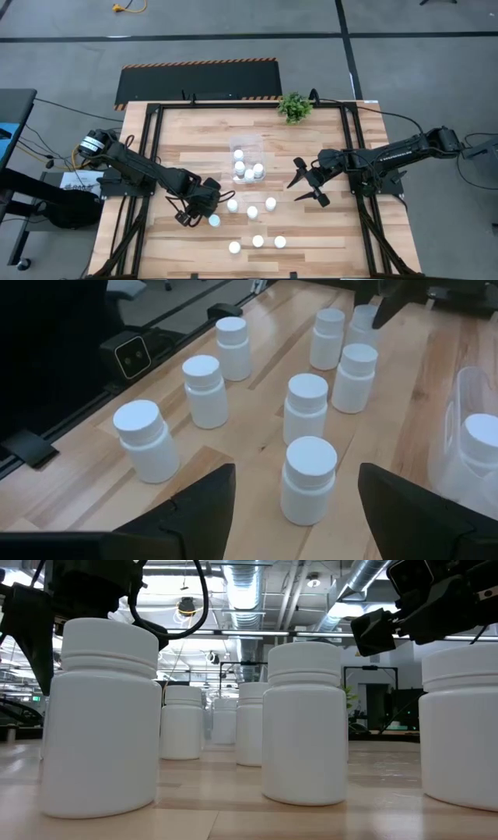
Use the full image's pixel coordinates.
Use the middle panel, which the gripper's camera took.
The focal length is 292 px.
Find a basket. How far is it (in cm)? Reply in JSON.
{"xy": [456, 444], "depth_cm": 21.8}
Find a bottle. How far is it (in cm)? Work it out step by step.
Pixel: (307, 479)
Edge pixels: (282, 478), (334, 483)
Size in pixels = √((334 − 282)² + (483 − 478)²) = 52 px
Actual size ≈ 3.7 cm
Distance = focal length × actual size ÷ size in pixels = 292 × 3.7 ÷ 52 = 20.8 cm
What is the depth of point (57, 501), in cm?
25.4
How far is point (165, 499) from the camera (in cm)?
25.7
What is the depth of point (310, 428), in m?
0.273
